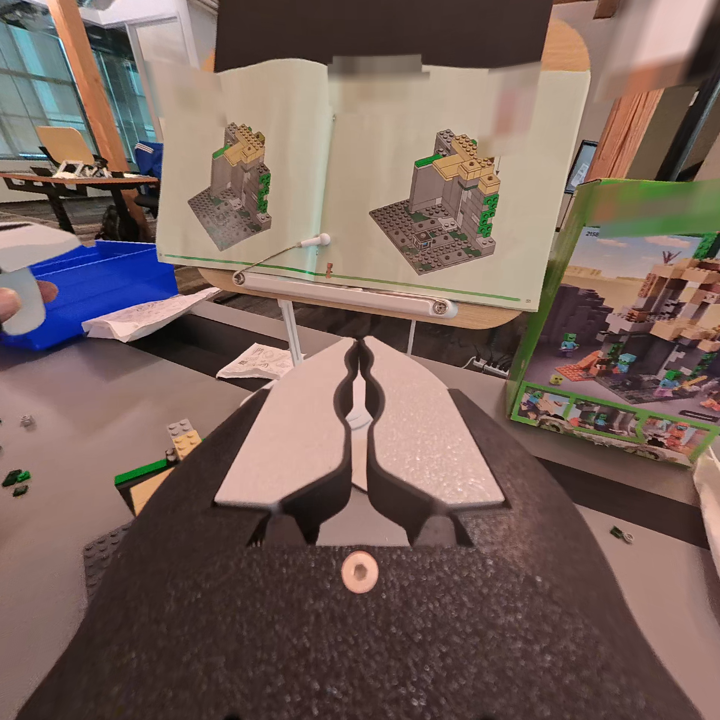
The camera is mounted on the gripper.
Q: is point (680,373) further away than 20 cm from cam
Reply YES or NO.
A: YES.
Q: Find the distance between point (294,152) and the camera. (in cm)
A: About 26.2 cm.
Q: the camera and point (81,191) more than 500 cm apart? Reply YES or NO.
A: NO.
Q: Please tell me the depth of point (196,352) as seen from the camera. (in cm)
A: About 49.1 cm.
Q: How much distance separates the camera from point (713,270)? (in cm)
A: About 25.9 cm.
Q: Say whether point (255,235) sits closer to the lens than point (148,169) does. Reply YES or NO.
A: YES.
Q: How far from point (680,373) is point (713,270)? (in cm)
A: About 10.0 cm.
